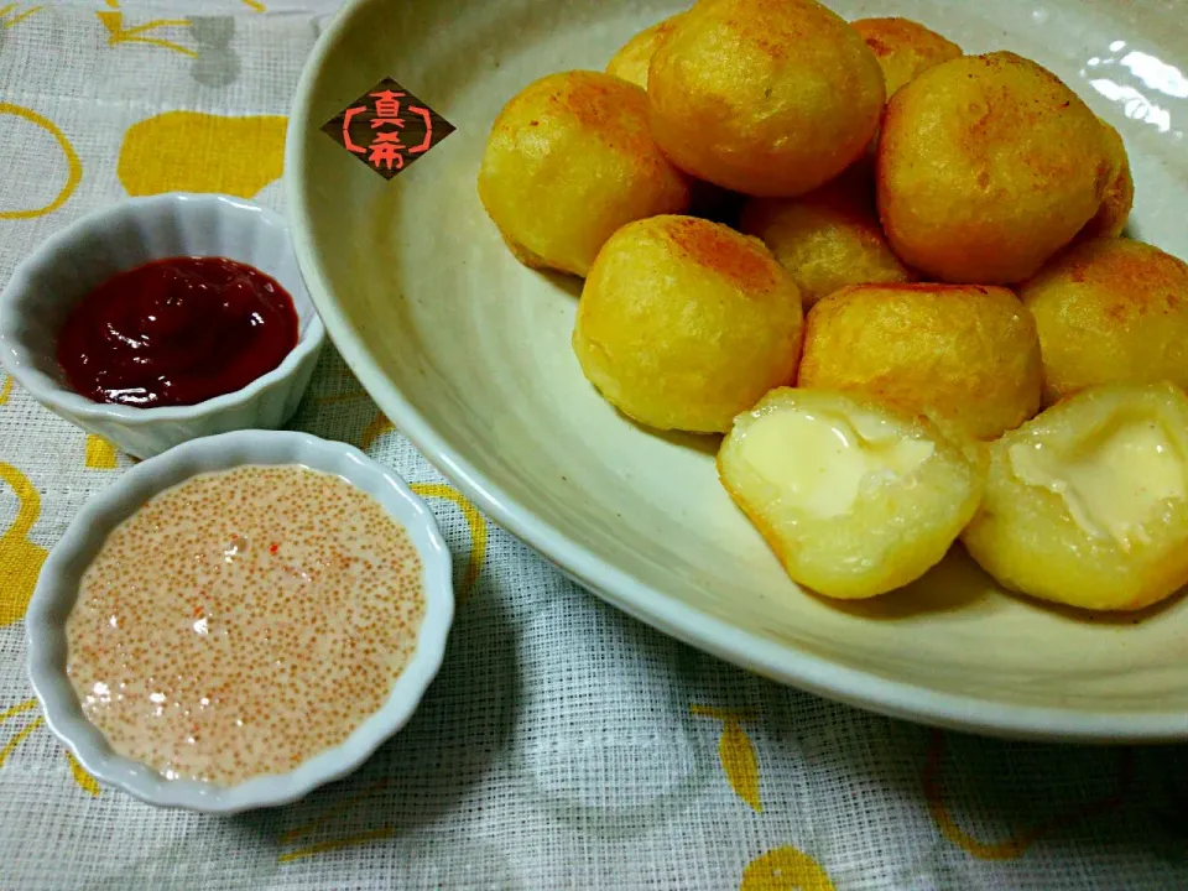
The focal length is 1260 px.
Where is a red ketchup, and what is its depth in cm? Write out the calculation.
Position in the image: (177, 332)
Endpoints: (58, 354), (296, 312)
Size in pixels = √((296 - 58)² + (354 - 312)²) = 242 px
Actual size ≈ 4.7 cm
Depth = focal length × actual size / size in pixels = 1260 × 4.7 / 242 = 24.5 cm
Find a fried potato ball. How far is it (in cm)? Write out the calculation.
Position in the image: (849, 489)
Endpoints: (720, 449), (968, 521)
Size in pixels = √((968 - 720)² + (521 - 449)²) = 258 px
Actual size ≈ 3.9 cm
Depth = focal length × actual size / size in pixels = 1260 × 3.9 / 258 = 19.0 cm
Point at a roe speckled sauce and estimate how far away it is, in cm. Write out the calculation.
Position in the image: (245, 623)
Endpoints: (79, 699), (411, 541)
Size in pixels = √((411 - 79)² + (699 - 541)²) = 368 px
Actual size ≈ 6.3 cm
Depth = focal length × actual size / size in pixels = 1260 × 6.3 / 368 = 21.6 cm
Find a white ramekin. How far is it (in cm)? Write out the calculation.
Position in the image: (125, 505)
Endpoints: (36, 691), (441, 535)
Size in pixels = √((441 - 36)² + (691 - 535)²) = 434 px
Actual size ≈ 7.4 cm
Depth = focal length × actual size / size in pixels = 1260 × 7.4 / 434 = 21.5 cm
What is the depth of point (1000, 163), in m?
0.200
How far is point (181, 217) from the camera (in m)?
0.265
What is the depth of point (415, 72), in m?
0.239
